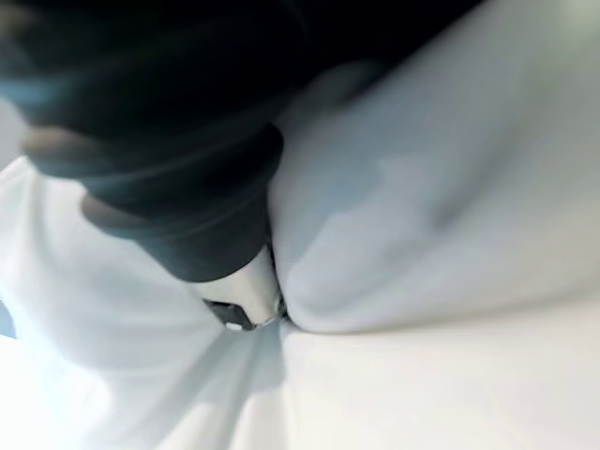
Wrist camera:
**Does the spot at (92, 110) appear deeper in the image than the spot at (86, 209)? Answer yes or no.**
No

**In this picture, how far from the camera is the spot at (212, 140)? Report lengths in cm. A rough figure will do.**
7

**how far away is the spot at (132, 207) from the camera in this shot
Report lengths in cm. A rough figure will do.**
9

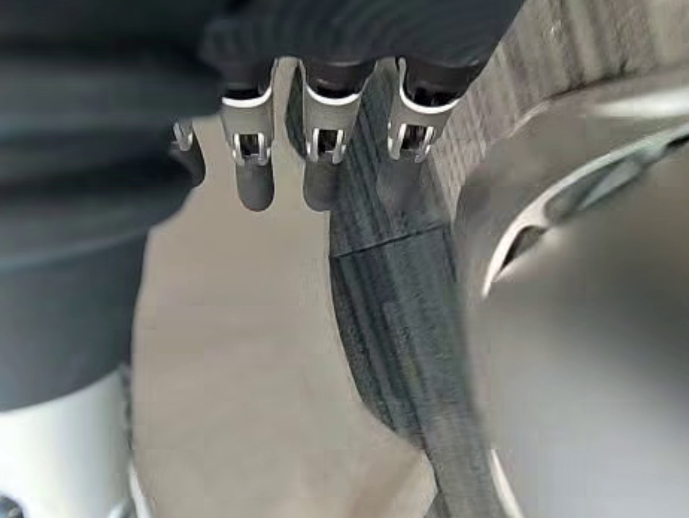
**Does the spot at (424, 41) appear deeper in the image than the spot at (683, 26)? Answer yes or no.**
No

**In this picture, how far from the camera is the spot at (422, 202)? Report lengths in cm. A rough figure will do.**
62

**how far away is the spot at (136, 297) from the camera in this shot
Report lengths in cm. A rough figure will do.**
6

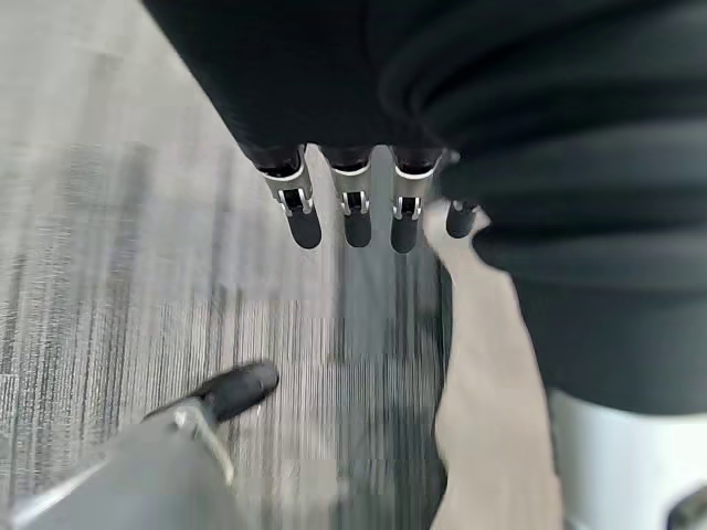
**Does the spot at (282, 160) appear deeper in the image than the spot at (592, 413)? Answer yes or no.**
Yes

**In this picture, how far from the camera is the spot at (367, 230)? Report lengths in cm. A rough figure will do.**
18

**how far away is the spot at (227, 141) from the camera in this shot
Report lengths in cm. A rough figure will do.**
58

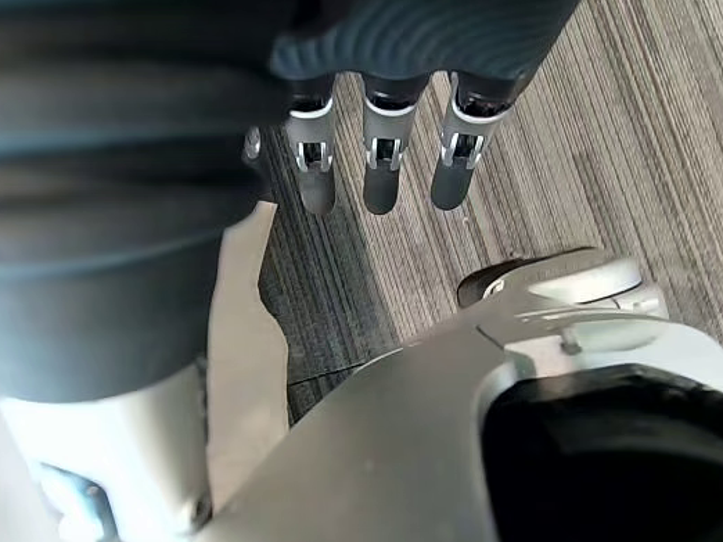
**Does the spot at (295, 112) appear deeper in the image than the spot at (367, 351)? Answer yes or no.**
No

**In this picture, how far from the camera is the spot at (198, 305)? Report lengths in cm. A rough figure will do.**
6

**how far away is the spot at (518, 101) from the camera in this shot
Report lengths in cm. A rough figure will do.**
60

